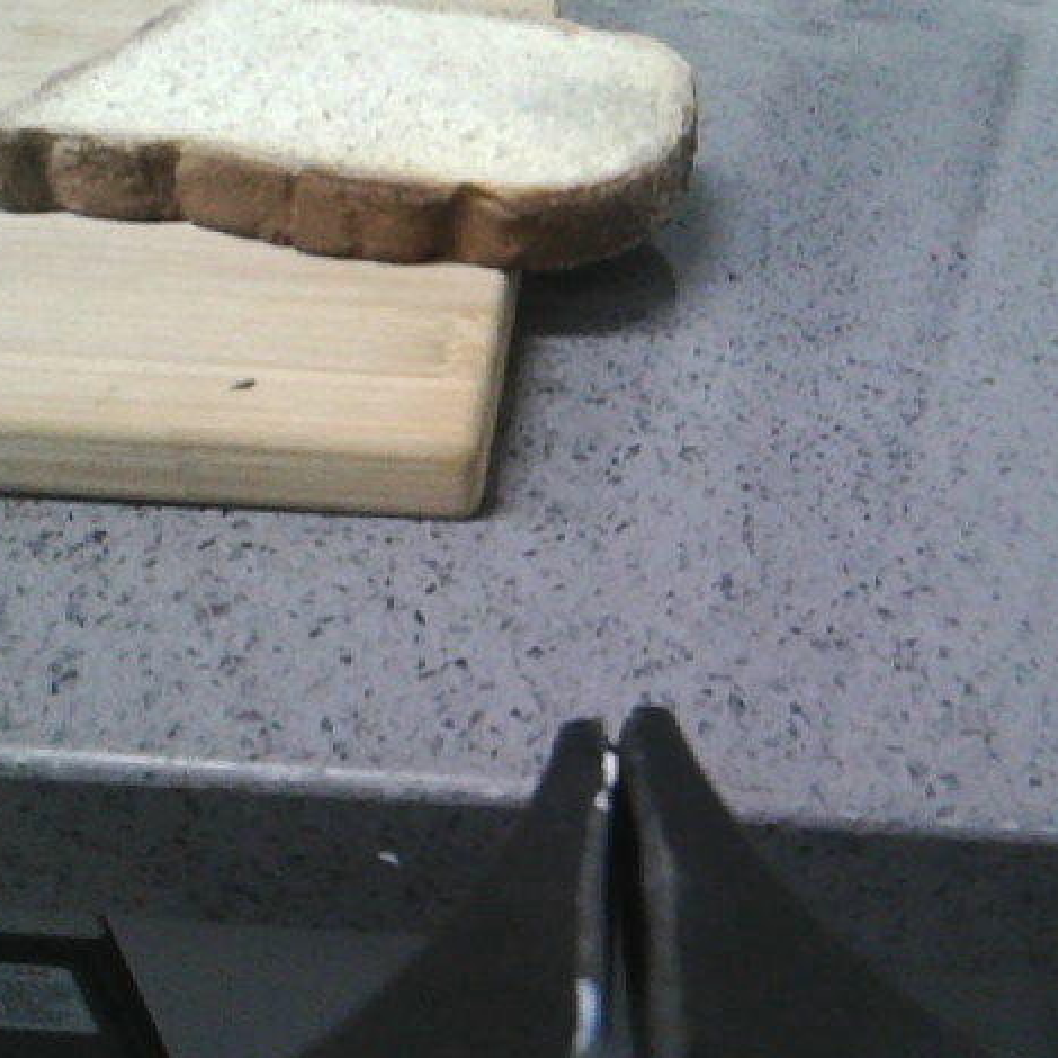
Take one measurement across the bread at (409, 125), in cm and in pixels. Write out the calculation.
Real span: about 14.4 cm
Endpoints: (21, 100), (695, 145)
Span in pixels = sqrt((695 - 21)^2 + (145 - 100)^2) = 676 px
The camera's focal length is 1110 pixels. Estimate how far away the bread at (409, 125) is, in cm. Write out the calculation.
Depth = focal length * real span / span in pixels = 1110 * 14.4 / 676 = 23.6 cm
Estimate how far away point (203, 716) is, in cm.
15.9
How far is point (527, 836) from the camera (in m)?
0.09
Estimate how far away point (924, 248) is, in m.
0.28
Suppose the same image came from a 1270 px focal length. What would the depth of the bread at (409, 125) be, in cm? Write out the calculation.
Depth = focal length * real span / span in pixels = 1270 * 14.4 / 676 = 27.1 cm
